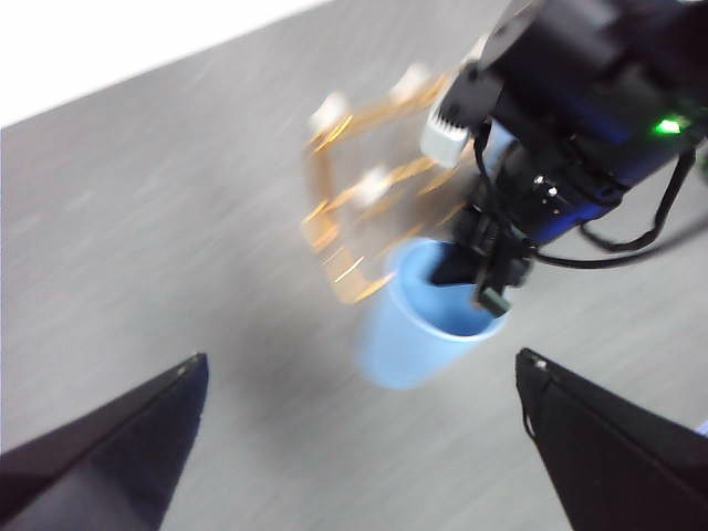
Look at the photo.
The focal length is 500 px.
The blue cup @ [399, 343] sideways from the fingers: how far?
=> To line the gripper up with the blue cup @ [399, 343], it needs to move 0.031 m right.
what's the forward distance to the blue cup @ [399, 343] from the fingertips along the gripper's pointing direction
=> Along the tool axis, the blue cup @ [399, 343] sits beyond the tool tip by 0.244 m.
